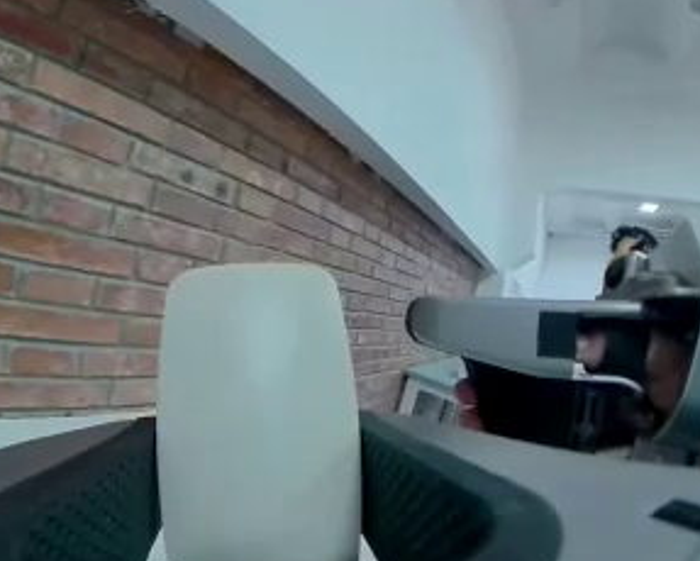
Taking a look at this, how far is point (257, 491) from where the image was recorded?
78 millimetres

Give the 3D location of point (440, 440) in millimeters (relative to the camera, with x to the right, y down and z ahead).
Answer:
(20, 34, 79)

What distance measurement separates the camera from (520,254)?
8.848 ft

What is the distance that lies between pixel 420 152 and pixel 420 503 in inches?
44.68

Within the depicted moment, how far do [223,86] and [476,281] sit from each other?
8.121 ft

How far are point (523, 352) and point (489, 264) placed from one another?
2.51 m

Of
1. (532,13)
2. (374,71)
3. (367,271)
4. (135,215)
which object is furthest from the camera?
(532,13)

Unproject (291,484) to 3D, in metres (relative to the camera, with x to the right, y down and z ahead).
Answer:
(-0.012, 0.047, 0.080)

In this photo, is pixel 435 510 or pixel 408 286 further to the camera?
pixel 408 286

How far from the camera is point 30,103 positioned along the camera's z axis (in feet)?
1.09

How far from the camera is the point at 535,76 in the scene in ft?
9.09

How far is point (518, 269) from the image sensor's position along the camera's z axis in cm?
281.1

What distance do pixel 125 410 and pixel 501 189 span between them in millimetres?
2298

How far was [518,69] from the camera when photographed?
2.62 metres

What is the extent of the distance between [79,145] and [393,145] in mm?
748

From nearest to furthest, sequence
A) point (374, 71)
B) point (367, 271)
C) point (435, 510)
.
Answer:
point (435, 510) < point (374, 71) < point (367, 271)

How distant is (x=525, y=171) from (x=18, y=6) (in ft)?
10.09

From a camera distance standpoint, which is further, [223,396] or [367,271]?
[367,271]

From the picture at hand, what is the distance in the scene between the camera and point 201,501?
7.7 cm

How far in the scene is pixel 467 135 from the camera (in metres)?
1.51

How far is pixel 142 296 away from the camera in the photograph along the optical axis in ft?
1.82

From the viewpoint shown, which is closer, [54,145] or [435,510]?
[435,510]

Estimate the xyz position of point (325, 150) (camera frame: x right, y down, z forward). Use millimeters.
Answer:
(-54, -336, 917)
